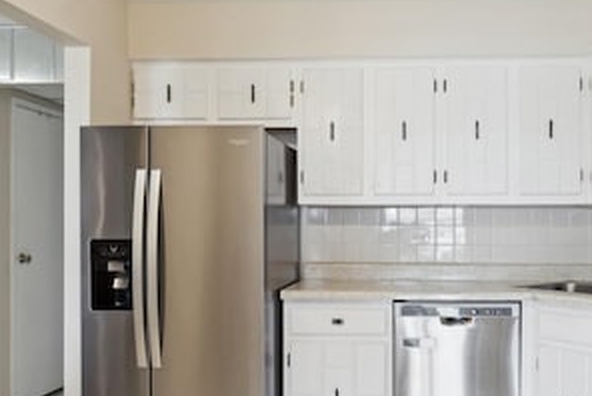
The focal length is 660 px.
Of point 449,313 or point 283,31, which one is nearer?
point 449,313

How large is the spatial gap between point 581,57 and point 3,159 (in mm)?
3701

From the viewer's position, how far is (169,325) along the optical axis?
3.05 m

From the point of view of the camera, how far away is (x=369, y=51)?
11.7ft

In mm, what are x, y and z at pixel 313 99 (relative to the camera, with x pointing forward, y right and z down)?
(3645, 108, -533)

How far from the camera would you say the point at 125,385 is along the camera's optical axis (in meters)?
3.09

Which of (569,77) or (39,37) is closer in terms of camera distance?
(569,77)

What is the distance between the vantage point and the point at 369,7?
3.58 meters

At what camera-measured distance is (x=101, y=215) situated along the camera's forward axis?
315 cm

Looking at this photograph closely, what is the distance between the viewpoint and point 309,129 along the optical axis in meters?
3.64

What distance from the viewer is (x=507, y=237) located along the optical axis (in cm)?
365

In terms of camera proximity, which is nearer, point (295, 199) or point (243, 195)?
point (243, 195)

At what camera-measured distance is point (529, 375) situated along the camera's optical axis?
3003mm

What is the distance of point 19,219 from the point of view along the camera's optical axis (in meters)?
4.83

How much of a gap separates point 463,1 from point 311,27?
0.82m

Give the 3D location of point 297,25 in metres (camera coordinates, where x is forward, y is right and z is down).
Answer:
(3.65, 0.02, -0.93)

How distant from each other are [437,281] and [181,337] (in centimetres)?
146

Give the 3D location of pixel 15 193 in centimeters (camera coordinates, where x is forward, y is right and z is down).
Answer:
(481, -186, -2)

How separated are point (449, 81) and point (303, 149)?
2.85 ft

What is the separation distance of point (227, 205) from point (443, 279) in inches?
54.4

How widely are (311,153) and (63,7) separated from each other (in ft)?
4.37
